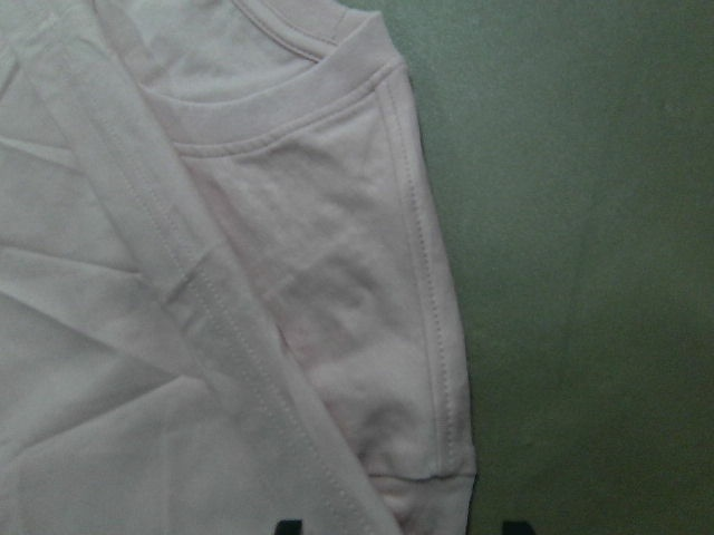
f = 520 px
Please compare the point at x=434, y=494 and the point at x=25, y=220 and say which is nearer to the camera.
Options: the point at x=434, y=494 | the point at x=25, y=220
the point at x=434, y=494
Checking: how far is the point at x=581, y=122 from my camera right now?
Options: 3.0 inches | 6.4 inches | 1.4 inches
6.4 inches
I'd like the distance from the camera to the point at x=491, y=328.
Options: 6.2 inches | 4.4 inches
6.2 inches
Where along the depth axis is the point at x=470, y=297, counting from the camera?
Options: 6.3 inches | 17.0 inches | 27.9 inches | 10.4 inches
6.3 inches
